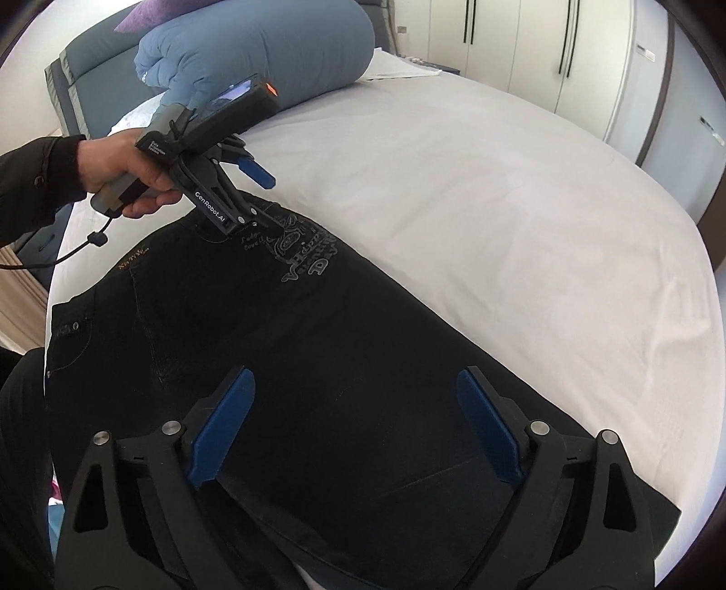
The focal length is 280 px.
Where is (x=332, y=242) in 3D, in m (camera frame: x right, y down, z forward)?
(-0.027, -0.063, 0.309)

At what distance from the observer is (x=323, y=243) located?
1.014 ft

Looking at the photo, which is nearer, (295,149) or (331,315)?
(331,315)

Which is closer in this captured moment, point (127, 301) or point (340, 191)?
point (127, 301)

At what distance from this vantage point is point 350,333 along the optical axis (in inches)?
10.08

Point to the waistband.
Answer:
(68,327)

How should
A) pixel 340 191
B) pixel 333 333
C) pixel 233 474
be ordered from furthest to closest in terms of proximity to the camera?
1. pixel 340 191
2. pixel 333 333
3. pixel 233 474

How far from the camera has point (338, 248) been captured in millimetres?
305

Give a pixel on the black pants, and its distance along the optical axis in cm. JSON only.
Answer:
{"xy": [318, 345], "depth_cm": 25.0}

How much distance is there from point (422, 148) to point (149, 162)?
0.45 meters

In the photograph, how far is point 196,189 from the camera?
8.99 inches

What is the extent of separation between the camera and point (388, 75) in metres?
0.80

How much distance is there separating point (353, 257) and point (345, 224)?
0.268 feet

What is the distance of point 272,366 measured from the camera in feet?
0.78

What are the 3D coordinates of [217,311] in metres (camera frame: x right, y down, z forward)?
(-0.147, 0.014, 0.267)

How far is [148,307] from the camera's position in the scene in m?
0.27

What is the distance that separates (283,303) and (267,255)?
68mm

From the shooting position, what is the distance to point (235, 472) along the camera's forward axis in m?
0.18

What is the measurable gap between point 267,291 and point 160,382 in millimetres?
153
